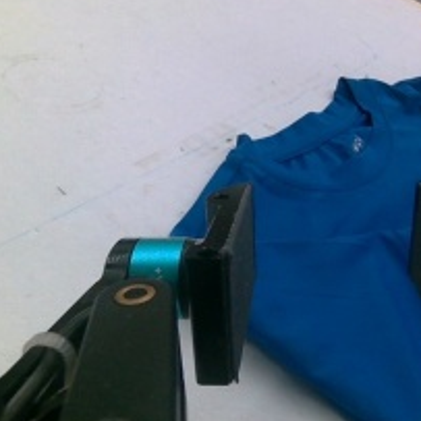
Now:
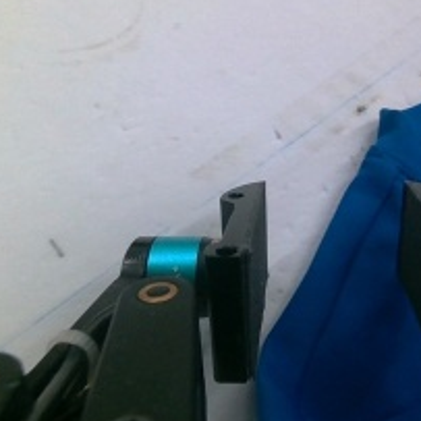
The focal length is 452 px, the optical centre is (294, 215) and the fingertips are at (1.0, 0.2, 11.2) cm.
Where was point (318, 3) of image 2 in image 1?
[206, 90]
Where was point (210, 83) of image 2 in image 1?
[143, 125]
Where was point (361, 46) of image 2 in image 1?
[231, 111]
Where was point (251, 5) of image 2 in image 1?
[167, 89]
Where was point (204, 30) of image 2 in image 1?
[139, 100]
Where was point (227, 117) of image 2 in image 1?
[153, 140]
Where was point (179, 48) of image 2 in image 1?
[125, 108]
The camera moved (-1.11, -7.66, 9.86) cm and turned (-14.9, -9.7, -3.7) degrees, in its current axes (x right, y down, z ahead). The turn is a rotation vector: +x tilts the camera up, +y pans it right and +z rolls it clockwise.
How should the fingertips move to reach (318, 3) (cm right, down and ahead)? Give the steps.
Same point in image 1: (206, 90)
Lens distortion: small
Without the rotation = (206, 90) rotated by (14.9, 9.7, 3.7) degrees = (291, -50)
Shift in y = -50 - 3 = -53 px
Pixels from centre = -50 - 215 = -265 px
Depth = (focal length × move down - pixels from centre × move ahead) / shift = (452 × (-7.66) - (-265) × 9.86) / (-53) = (-3462.32 - (-2612.9)) / (-53) = -849.42 / (-53) = 16.0 cm
Right of the camera = (x - centre x) × depth / focal length = (318 - 294) × 16.0 / 452 = 0.8 cm
Down from the camera = (y - centre y) × depth / focal length = (3 - 215) × 16.0 / 452 = -7.5 cm
Offset = (right, down, depth) - fingertips = (0.8, -7.5, 16.0) - (1.0, 0.2, 11.2) = (-0.2, -7.7, 4.8) cm
Between the fingers? no
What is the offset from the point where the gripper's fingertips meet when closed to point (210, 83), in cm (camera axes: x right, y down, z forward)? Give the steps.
Same point in image 1: (143, 125)
Lens distortion: small
Without the rotation = (143, 125) rotated by (14.9, 9.7, 3.7) degrees = (225, -8)
Shift in y = -8 - 83 = -91 px
Pixels from centre = -8 - 215 = -223 px
Depth = (focal length × move down - pixels from centre × move ahead) / shift = (452 × (-7.66) - (-223) × 9.86) / (-91) = (-3462.32 - (-2198.78)) / (-91) = -1263.54 / (-91) = 13.9 cm
Right of the camera = (x - centre x) × depth / focal length = (210 - 294) × 13.9 / 452 = -2.6 cm
Down from the camera = (y - centre y) × depth / focal length = (83 - 215) × 13.9 / 452 = -4.1 cm
Offset = (right, down, depth) - fingertips = (-2.6, -4.1, 13.9) - (1.0, 0.2, 11.2) = (-3.6, -4.3, 2.7) cm
Between the fingers? no
